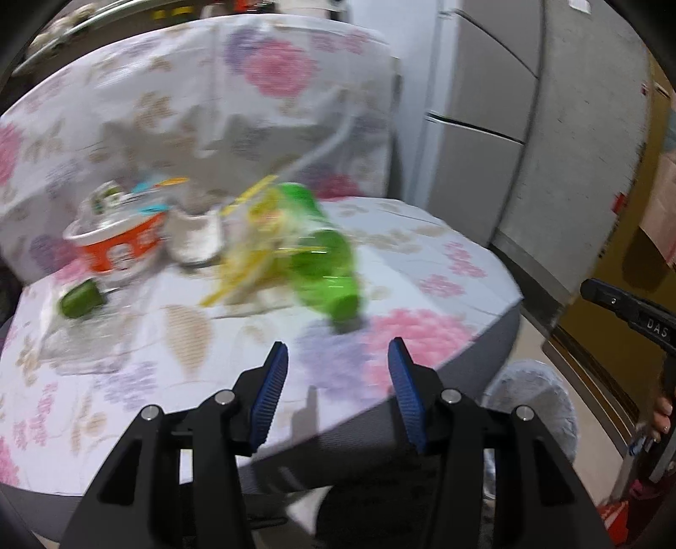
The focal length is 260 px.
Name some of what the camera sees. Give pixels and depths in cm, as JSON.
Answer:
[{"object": "flowered cloth", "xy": [423, 254], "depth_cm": 30.4}, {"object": "yellow wrapper", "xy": [249, 254], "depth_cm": 19.6}, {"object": "white cup", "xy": [194, 237], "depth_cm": 29.5}]

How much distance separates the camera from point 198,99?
0.819 feet

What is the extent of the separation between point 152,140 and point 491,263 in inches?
18.80

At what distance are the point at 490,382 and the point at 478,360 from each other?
0.031m

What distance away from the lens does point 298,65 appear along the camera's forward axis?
0.960 ft

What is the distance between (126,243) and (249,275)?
153 mm

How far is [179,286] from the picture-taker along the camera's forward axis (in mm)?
233

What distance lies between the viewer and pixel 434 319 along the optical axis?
227 millimetres

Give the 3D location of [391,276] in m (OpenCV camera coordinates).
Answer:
(0.057, -0.009, 0.272)

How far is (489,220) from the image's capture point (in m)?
0.810

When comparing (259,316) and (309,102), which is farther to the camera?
(309,102)

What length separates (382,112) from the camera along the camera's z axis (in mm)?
379

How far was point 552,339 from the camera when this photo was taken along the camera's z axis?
0.771 metres

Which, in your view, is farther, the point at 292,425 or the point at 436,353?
the point at 436,353

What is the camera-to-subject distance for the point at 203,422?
0.062 metres

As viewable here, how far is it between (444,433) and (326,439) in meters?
0.108

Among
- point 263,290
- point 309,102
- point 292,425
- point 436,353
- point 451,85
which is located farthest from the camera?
point 451,85

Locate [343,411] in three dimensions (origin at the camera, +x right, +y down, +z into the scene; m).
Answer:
(0.004, 0.085, 0.160)
